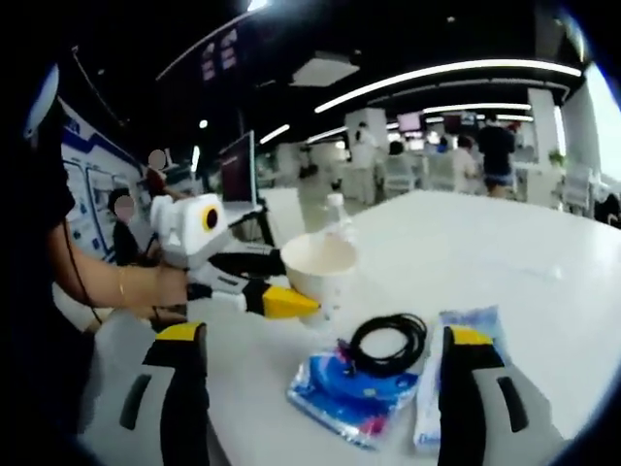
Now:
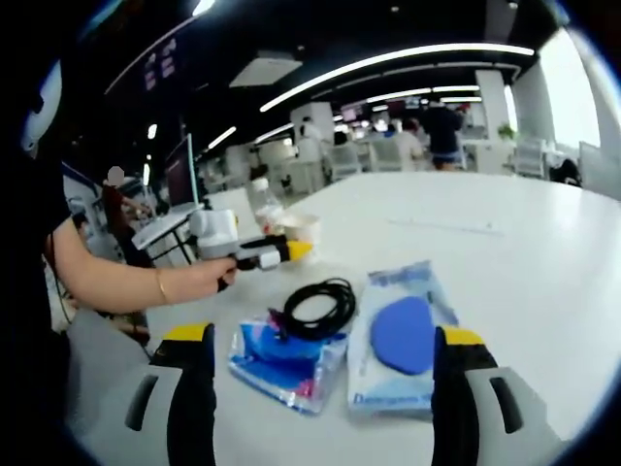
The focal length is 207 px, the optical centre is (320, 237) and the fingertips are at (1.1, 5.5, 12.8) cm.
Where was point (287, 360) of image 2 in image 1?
[358, 399]
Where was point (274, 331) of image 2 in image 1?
[342, 364]
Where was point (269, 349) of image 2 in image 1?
[337, 384]
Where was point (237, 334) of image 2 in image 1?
[303, 364]
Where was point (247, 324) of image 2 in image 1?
[317, 356]
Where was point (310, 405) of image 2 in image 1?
[373, 441]
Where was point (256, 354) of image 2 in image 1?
[321, 387]
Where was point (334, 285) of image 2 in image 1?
[405, 321]
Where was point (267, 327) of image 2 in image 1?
[333, 358]
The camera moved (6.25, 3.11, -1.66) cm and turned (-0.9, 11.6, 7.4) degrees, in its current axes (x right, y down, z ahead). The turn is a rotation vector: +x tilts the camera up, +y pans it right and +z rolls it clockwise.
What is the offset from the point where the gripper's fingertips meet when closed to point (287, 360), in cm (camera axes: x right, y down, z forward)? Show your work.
Same point in image 1: (358, 399)
Lens distortion: too large to triangulate
Estimated depth ≈ 18.8 cm
Right of the camera ≈ -3.5 cm
Down from the camera ≈ 13.1 cm
From the fingertips = (right, down, depth) - fingertips = (-3.5, 13.1, 18.8) - (1.1, 5.5, 12.8) = (-4.6, 7.6, 6.0) cm
If I closed now, would that point be between the fingertips? no
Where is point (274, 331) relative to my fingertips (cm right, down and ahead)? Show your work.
Same point in image 1: (342, 364)
Lens distortion: too large to triangulate
Estimated depth ≈ 24.4 cm
Right of the camera ≈ -6.1 cm
Down from the camera ≈ 12.3 cm
From the fingertips = (right, down, depth) - fingertips = (-6.1, 12.3, 24.4) - (1.1, 5.5, 12.8) = (-7.2, 6.8, 11.6) cm
If I closed now, would that point be between the fingertips? no
